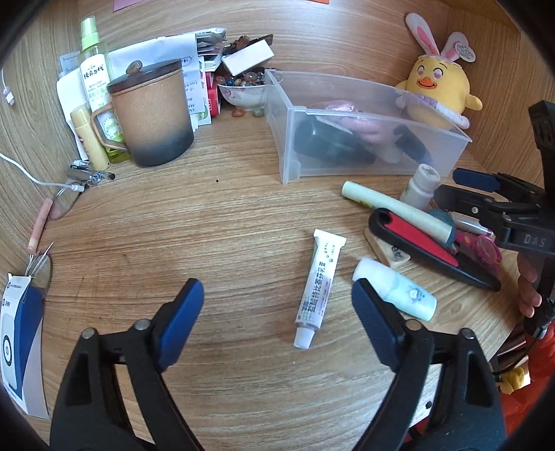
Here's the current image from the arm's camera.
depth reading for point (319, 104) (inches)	11.3
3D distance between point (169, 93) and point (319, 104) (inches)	8.5
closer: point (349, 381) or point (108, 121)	point (349, 381)
